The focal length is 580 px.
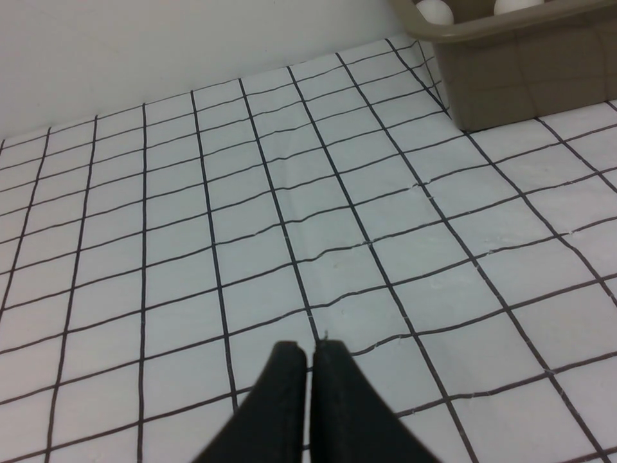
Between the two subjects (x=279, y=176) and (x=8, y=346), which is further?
(x=279, y=176)

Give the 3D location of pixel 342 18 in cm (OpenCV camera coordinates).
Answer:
(3.2, -19.7, 54.2)

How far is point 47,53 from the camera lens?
1.686 ft

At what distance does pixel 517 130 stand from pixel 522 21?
0.081 metres

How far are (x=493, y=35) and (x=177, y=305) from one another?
26.0cm

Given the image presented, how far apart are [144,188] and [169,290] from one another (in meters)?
0.122

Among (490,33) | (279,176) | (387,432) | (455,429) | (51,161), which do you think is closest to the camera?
(387,432)

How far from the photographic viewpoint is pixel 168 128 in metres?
0.514

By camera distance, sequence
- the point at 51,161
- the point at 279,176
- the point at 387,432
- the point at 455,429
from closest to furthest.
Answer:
the point at 387,432, the point at 455,429, the point at 279,176, the point at 51,161

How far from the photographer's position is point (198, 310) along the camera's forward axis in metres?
0.337

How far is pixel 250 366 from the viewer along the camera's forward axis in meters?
0.300

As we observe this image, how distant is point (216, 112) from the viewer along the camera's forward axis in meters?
0.522

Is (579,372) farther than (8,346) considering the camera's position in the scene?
No

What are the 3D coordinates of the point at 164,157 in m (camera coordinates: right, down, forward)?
(-0.119, -0.061, 0.476)

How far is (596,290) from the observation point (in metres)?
0.300

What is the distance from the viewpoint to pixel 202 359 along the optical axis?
0.309m

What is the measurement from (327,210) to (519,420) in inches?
7.17

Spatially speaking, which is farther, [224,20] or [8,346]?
[224,20]

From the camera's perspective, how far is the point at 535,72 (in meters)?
0.397

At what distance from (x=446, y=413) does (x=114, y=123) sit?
41.0 centimetres

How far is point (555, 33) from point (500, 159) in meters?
0.085

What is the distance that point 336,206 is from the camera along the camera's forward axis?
1.274 ft

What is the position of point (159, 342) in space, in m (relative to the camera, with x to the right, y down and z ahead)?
(-0.083, 0.062, 0.322)
